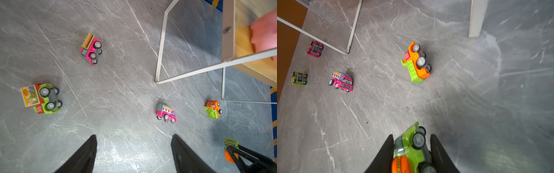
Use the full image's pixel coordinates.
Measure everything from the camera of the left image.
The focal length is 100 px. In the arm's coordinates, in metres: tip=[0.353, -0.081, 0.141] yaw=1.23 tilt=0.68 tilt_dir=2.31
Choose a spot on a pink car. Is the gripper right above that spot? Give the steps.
Pink car: at (166, 112)
Going straight down, the gripper lands at: (113, 116)
Gap right in the image ≈ 0.120 m
Gap up in the image ≈ 0.005 m
Image right, in the arm's axes = (cos(yaw), sin(yaw)) = (cos(1.23), sin(1.23)) = (0.334, 0.942)
Image up, in the arm's axes = (-sin(yaw), cos(yaw)) = (-0.942, 0.334)
Move = gap right × image right + gap up × image up = 0.120 × (0.334, 0.942) + 0.005 × (-0.942, 0.334) = (0.035, 0.115) m
Goal = tip + move = (0.353, -0.081) + (0.035, 0.115) = (0.388, 0.034) m
Distance to move = √(0.035² + 0.115²) = 0.120 m
Lined up (within 0.02 m)? 0.120 ≥ 0.02, so no
